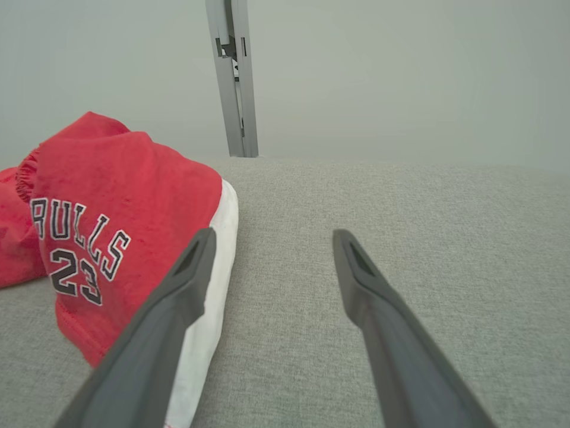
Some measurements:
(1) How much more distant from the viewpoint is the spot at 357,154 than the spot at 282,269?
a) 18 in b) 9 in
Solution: a) 18 in
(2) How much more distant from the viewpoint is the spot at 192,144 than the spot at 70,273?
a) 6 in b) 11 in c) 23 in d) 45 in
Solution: c) 23 in
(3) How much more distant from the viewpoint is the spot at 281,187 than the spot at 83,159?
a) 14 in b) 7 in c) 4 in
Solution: b) 7 in
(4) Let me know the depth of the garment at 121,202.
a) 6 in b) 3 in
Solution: a) 6 in
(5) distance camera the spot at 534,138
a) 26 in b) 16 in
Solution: a) 26 in
